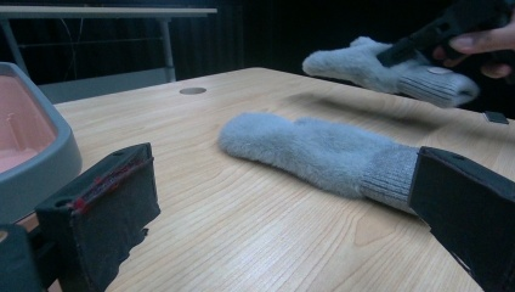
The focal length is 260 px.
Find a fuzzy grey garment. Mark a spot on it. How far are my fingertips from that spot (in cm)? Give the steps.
Where the fingertips would meet: pixel (281, 161), depth: about 11.2 cm
Fuzzy grey garment: pixel (344, 158), depth: about 21.3 cm
Forward = object depth - fingertip depth = 21.3 - 11.2 = 10.1 cm
Right of the fingertips: about 6.1 cm
Down from the fingertips: about 0.4 cm
Straight-line distance = sqrt(forward^2 + right^2 + down^2) = sqrt(10.1^2 + 6.1^2 + 0.4^2) = 11.8 cm
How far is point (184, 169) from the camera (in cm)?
24.6
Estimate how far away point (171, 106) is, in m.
0.412
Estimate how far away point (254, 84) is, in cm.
53.1
